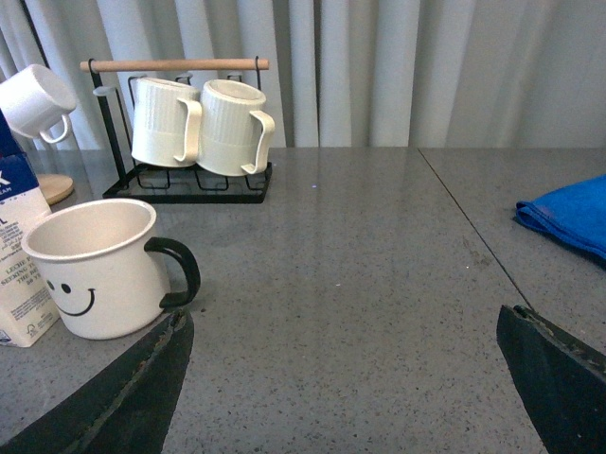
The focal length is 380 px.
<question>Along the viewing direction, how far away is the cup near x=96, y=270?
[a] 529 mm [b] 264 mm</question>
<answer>b</answer>
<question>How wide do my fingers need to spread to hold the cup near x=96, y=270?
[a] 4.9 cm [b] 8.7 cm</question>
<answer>b</answer>
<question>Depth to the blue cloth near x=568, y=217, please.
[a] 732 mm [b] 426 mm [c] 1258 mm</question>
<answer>b</answer>
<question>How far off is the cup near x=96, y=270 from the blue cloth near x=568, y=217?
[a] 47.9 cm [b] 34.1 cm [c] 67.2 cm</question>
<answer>a</answer>
